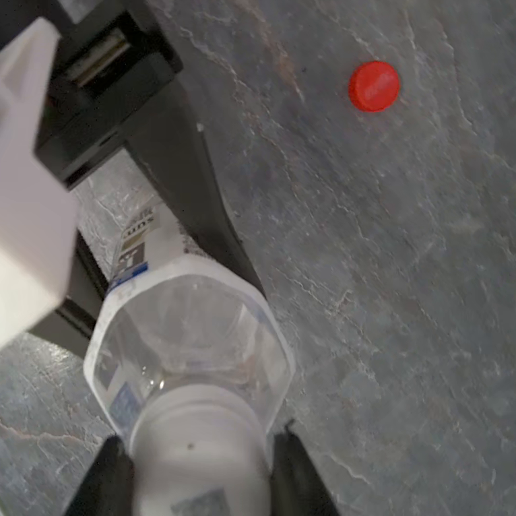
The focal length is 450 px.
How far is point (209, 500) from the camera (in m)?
0.088
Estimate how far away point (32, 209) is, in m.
0.076
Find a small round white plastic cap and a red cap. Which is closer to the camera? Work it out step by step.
Small round white plastic cap: at (201, 498), depth: about 8.8 cm
Red cap: at (376, 83), depth: about 28.4 cm
Comparison: 8.8 < 28.4
Answer: small round white plastic cap
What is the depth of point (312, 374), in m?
0.325
